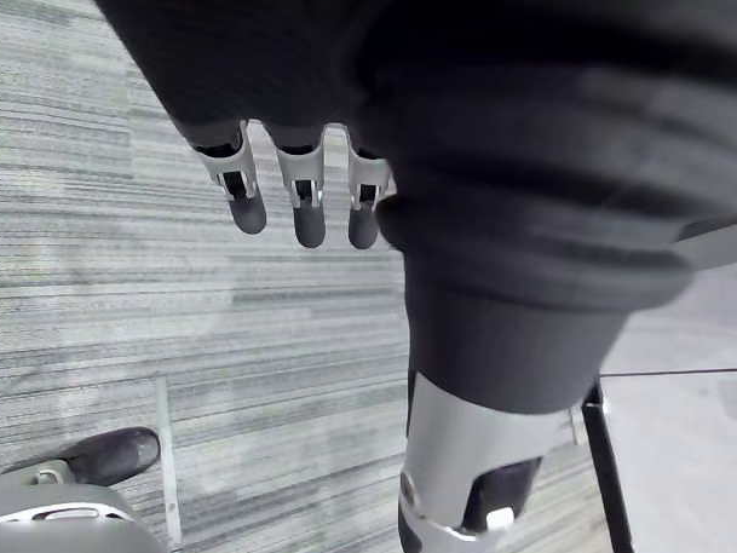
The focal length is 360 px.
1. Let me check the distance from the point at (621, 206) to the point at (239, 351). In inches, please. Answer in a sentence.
A straight line from the point at (621, 206) to the point at (239, 351) would be 24in long.
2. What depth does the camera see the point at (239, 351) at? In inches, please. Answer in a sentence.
The camera is separated from the point at (239, 351) by 24in.
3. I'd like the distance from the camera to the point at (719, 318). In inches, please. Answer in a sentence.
The distance from the camera to the point at (719, 318) is 30in.
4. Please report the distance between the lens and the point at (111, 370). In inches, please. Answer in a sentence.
The z-distance from the camera to the point at (111, 370) is 20in.
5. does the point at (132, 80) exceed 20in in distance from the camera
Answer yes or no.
Yes.
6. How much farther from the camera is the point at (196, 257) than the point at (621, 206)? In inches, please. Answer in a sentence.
The range offset of the point at (196, 257) beyond the point at (621, 206) is 22in.
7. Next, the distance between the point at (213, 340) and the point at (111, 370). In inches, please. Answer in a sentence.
The straight-line distance between the point at (213, 340) and the point at (111, 370) is 5in.
